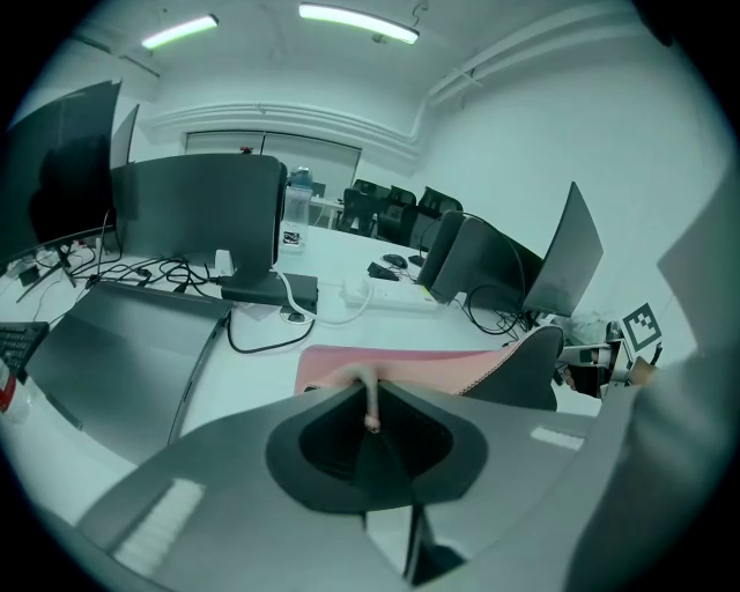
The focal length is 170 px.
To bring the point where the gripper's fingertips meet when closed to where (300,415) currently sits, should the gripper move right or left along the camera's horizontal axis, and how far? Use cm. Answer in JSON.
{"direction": "left", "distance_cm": 3.6}

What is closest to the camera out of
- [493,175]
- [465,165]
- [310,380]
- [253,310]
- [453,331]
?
[310,380]

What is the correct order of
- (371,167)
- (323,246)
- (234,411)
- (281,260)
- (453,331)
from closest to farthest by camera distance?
(234,411) → (453,331) → (281,260) → (323,246) → (371,167)

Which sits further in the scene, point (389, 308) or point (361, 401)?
point (389, 308)

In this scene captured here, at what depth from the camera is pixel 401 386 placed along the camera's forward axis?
9.4cm

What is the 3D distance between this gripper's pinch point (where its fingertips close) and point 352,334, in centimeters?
19.3

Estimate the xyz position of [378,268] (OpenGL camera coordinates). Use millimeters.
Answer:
(30, 68, -462)

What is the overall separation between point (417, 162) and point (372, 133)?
0.995 metres

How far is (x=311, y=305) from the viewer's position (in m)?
0.313

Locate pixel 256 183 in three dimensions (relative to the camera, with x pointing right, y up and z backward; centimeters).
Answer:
(-20.3, 20.3, -25.2)

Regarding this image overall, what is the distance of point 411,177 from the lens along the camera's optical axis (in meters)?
2.934

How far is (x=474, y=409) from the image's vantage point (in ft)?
0.198

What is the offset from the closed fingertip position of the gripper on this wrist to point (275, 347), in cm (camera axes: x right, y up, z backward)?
(-13.8, -2.3, -11.4)

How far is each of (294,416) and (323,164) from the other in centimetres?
370.4

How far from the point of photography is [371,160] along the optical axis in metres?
2.718

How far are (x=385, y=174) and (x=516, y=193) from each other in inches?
96.39

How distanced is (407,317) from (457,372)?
26.7 centimetres

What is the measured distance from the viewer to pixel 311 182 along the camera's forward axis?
43.4cm

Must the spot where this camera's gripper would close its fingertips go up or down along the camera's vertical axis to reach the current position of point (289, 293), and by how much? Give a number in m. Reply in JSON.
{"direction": "up", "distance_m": 0.055}

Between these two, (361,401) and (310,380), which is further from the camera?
(310,380)

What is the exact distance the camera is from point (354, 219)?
8.042 ft

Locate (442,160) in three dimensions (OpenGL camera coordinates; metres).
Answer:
(1.102, 1.980, -2.060)

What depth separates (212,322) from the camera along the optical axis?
19.5cm

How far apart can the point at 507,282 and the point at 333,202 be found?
278.9 cm

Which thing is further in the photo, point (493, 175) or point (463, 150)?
point (463, 150)

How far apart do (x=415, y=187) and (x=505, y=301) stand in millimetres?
2950

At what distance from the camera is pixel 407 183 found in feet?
9.802
